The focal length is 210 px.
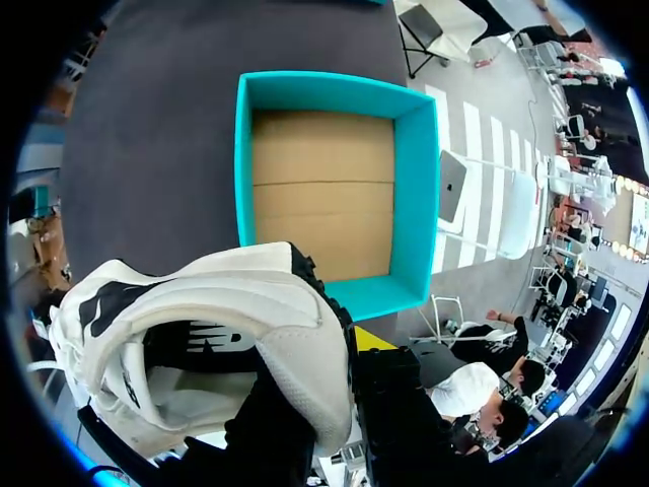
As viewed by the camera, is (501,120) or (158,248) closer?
(158,248)

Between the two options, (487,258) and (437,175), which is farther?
(487,258)

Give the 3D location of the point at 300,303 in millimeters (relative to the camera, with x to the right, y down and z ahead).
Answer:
(-16, 22, 85)

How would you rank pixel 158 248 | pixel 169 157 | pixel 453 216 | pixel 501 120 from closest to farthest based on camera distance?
pixel 169 157 → pixel 158 248 → pixel 453 216 → pixel 501 120

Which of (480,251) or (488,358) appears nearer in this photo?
(488,358)

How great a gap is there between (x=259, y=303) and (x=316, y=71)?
0.450 m

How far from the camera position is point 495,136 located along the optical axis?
4.754ft

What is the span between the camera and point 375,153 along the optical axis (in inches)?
15.72

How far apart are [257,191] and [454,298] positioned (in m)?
1.968

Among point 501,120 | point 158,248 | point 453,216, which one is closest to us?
point 158,248

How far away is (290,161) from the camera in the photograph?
36.0 cm

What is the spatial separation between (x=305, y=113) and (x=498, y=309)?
3194 millimetres

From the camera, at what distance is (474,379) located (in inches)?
27.98

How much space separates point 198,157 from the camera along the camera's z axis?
0.307 meters

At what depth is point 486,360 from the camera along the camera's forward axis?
96.7cm

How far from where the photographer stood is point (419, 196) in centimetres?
35.6

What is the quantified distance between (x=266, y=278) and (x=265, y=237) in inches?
12.31

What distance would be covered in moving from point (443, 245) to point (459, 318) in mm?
967

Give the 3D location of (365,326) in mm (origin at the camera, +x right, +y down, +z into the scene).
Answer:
(68, 199, 528)

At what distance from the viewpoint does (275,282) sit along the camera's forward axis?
92 mm

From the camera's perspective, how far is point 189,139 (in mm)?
289

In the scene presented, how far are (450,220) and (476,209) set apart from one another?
3.101 feet

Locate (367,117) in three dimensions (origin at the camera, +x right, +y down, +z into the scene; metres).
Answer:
(0.057, -0.269, 0.371)
